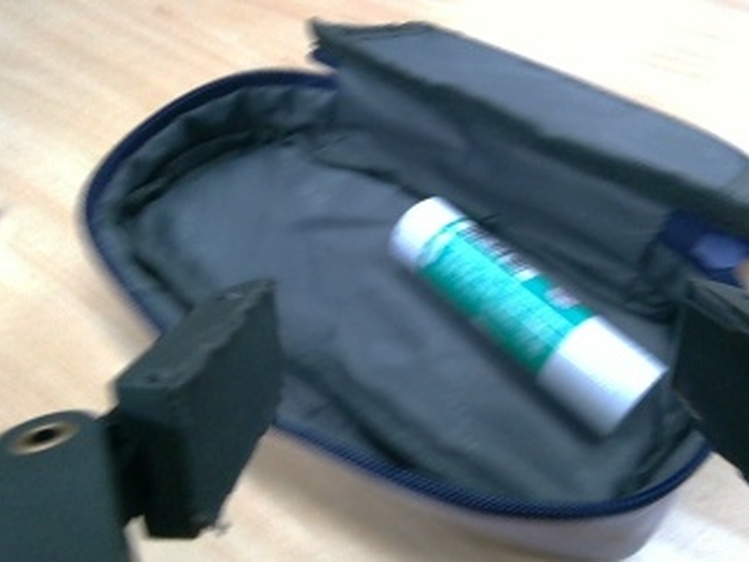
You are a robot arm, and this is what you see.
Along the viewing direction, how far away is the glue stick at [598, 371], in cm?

The depth is 14.6 cm.

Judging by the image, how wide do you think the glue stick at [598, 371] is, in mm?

The glue stick at [598, 371]: about 26 mm.

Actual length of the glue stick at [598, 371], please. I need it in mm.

That's around 98 mm.

